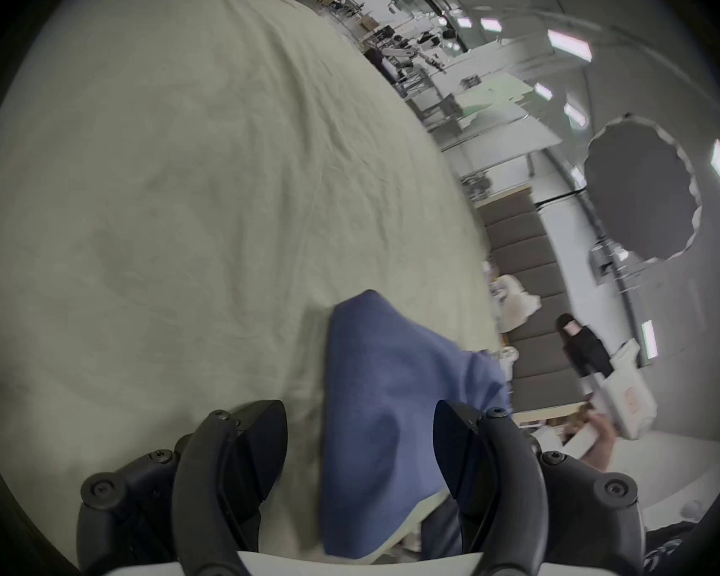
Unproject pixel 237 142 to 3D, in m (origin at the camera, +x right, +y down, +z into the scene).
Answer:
(-0.070, -0.084, 0.108)

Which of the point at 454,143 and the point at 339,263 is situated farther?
the point at 454,143

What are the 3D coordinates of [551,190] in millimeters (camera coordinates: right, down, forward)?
(6409, -3386, 5825)

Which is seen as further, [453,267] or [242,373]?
[453,267]

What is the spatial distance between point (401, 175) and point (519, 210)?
111.9 centimetres

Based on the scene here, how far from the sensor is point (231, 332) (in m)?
0.09

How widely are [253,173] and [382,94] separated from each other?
21.71 inches

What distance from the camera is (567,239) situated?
534.3 cm

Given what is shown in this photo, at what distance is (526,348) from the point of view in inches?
33.07

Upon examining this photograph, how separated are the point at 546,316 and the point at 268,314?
1.13 meters

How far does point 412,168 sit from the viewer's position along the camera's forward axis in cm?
38.6

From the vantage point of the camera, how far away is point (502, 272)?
102.8 centimetres

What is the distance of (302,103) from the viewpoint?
169 mm

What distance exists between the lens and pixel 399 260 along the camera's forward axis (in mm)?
231

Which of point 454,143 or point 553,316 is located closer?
point 553,316

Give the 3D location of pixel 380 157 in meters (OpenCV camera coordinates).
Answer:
(0.025, -0.167, 0.273)

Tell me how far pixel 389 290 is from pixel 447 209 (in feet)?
1.42

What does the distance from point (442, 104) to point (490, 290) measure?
388.8 cm

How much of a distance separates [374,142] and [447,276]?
0.744ft

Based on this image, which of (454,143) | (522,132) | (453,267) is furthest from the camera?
(454,143)

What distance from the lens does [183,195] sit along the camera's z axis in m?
0.08

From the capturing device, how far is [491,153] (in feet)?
7.85

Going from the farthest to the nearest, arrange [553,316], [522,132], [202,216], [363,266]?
1. [522,132]
2. [553,316]
3. [363,266]
4. [202,216]
